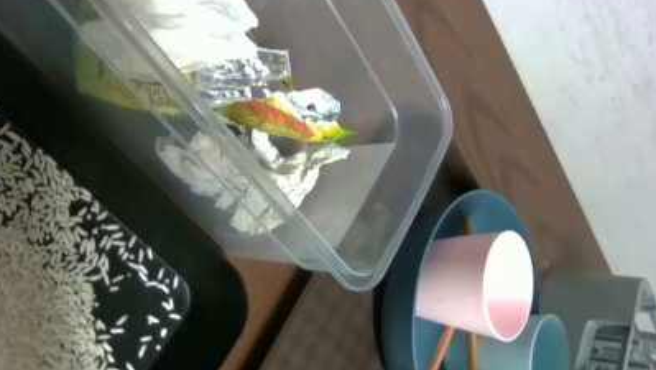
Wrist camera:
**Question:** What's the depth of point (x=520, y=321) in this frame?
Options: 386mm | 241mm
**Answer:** 386mm

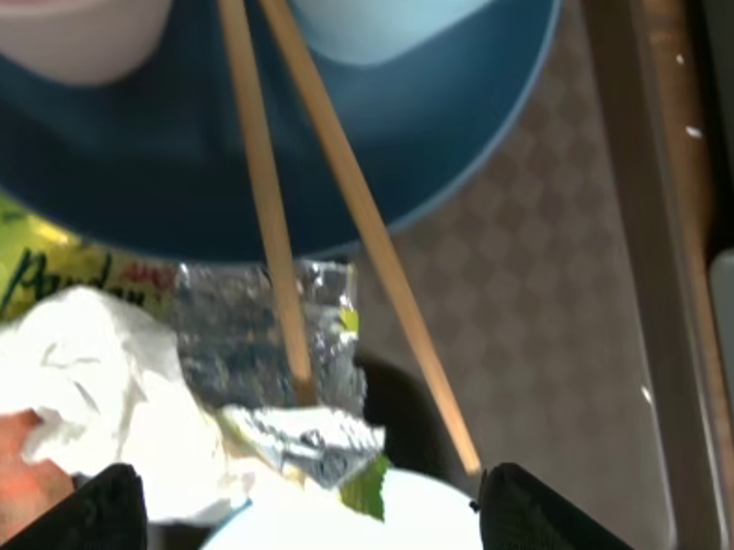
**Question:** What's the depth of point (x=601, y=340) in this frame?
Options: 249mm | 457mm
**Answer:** 249mm

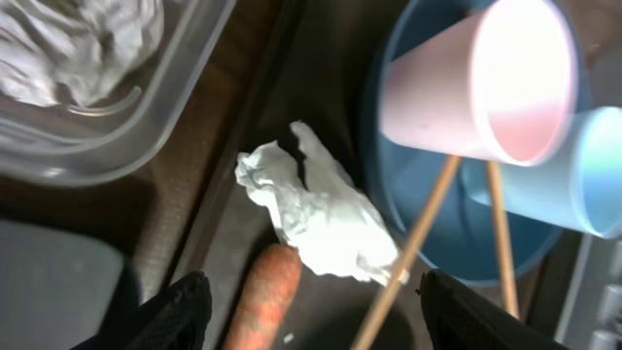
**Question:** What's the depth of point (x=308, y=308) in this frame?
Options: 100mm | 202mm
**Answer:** 202mm

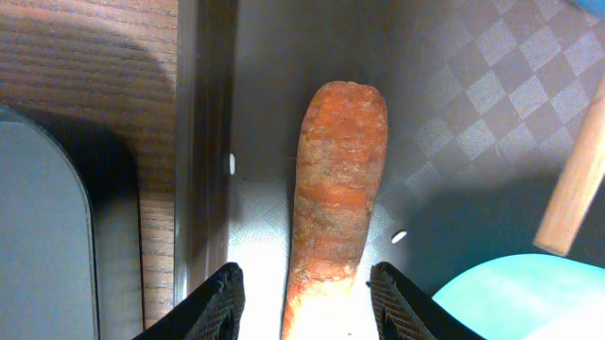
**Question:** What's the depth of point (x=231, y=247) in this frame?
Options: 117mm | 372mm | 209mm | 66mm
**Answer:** 117mm

